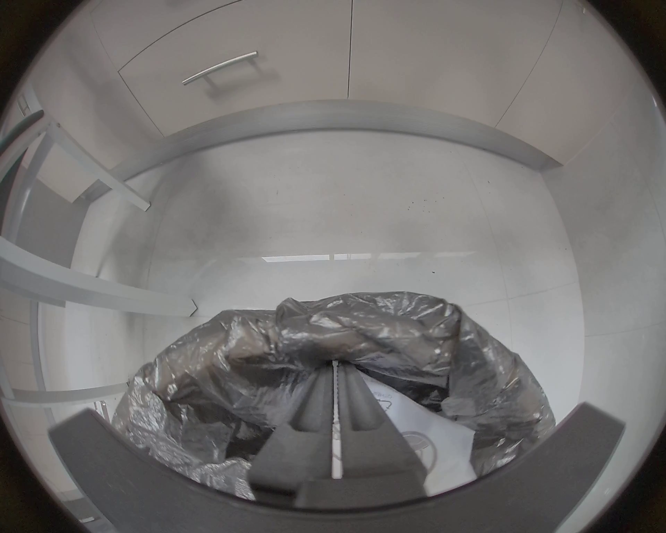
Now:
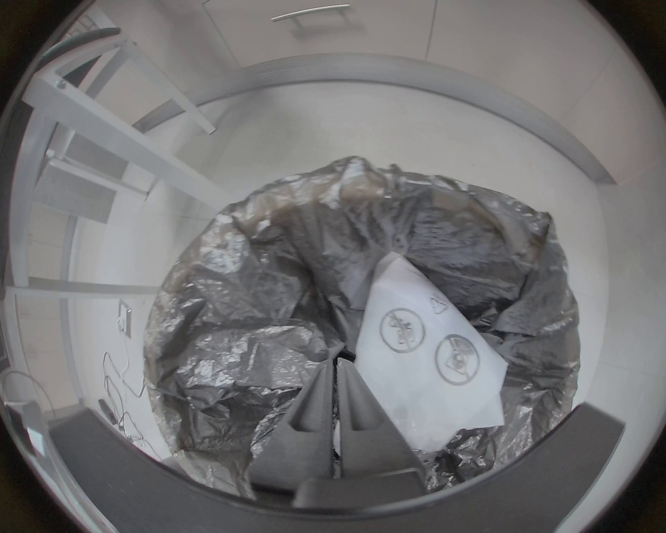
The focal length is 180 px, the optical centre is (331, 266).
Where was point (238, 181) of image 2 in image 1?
[177, 266]
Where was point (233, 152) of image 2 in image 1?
[169, 233]
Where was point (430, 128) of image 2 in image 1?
[363, 172]
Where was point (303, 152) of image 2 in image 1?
[236, 226]
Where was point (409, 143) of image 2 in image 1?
[344, 194]
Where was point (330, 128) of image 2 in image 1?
[260, 194]
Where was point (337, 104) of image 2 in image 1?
[265, 164]
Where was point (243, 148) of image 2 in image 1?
[178, 227]
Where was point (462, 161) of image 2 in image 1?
[401, 201]
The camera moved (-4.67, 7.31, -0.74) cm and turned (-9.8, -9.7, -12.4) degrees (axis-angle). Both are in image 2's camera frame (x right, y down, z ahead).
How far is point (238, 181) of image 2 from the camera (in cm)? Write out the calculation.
In image 1: (177, 266)
Lens distortion: too large to triangulate
Depth by eye ≈ 35.9 cm
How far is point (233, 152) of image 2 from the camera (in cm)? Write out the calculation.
In image 1: (169, 233)
Lens distortion: too large to triangulate
Depth by eye ≈ 37.2 cm
